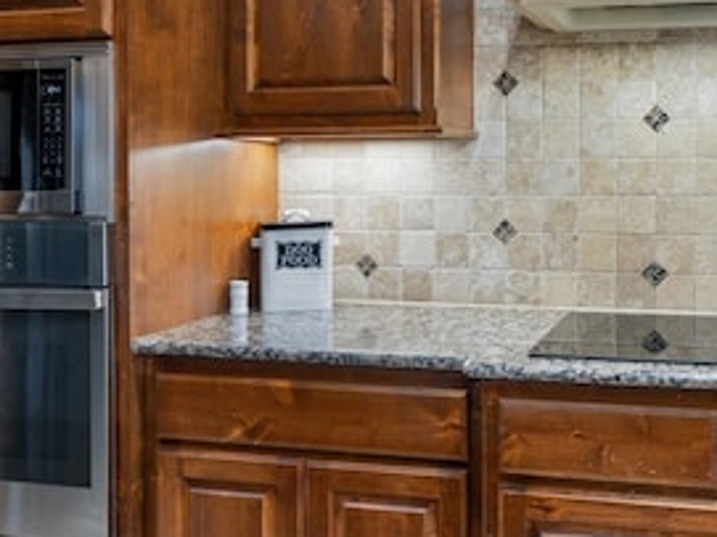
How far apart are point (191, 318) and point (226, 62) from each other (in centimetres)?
65

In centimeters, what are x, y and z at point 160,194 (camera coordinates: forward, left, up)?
(218, 44, 18)

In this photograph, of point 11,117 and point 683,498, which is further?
point 11,117

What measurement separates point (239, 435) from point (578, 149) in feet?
3.65

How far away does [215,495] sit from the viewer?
2.09 m

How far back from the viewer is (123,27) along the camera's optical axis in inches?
80.1

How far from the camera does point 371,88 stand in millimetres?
2192

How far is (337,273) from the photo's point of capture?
2673 mm

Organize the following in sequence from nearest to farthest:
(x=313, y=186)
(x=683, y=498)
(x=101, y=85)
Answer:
(x=683, y=498), (x=101, y=85), (x=313, y=186)

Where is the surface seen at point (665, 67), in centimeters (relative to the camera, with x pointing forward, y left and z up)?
(222, -81, 53)

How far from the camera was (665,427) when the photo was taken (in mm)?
1659

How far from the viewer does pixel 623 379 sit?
1.67 metres

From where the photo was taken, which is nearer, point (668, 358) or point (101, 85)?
point (668, 358)

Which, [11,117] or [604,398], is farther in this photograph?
[11,117]

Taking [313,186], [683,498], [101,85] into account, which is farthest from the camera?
[313,186]

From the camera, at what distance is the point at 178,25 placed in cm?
220

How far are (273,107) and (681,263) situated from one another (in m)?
1.14

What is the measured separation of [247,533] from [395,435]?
0.41 metres

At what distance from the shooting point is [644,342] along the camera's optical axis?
1907 mm

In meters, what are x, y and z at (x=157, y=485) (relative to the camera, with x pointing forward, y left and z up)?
(2.15, 0.42, -0.47)

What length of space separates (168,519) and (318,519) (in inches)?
14.3

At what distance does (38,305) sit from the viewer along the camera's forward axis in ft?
7.04

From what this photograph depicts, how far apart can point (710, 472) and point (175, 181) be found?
138 centimetres
